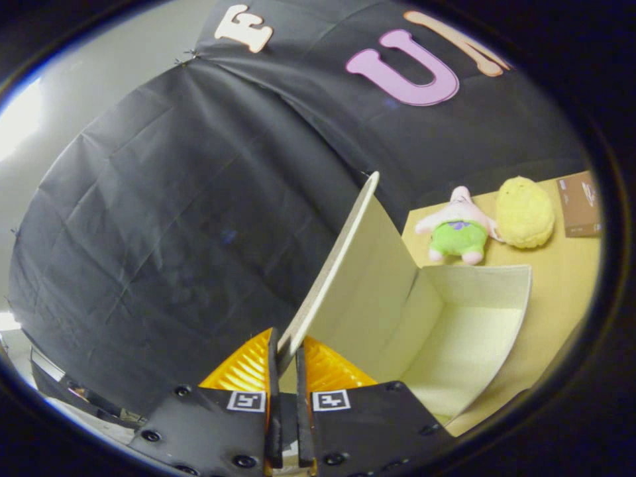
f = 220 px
Question: Which sits in front relative to the camera, the surface at [369, 142] or the surface at [392, 124]?
Answer: the surface at [392, 124]

Question: dist the surface at [369, 142] to the surface at [467, 226]? (in cm) A rough figure will do.
Answer: 53 centimetres

Question: What is the depth value of the surface at [403, 148]? (in cm) A rough figure will do.
Answer: 68 centimetres

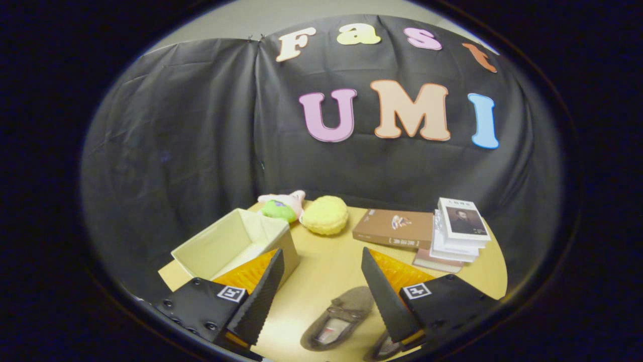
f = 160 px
Question: Which sits in front relative to the camera, the surface at [314, 259] or the surface at [434, 114]?
Answer: the surface at [314, 259]

Question: dist the surface at [220, 90] to the surface at [309, 194]? (in cm) A rough figure will do.
Answer: 95 centimetres

Question: What is the depth value of the surface at [220, 90]? (in cm) A rough figure will do.
Answer: 66 centimetres

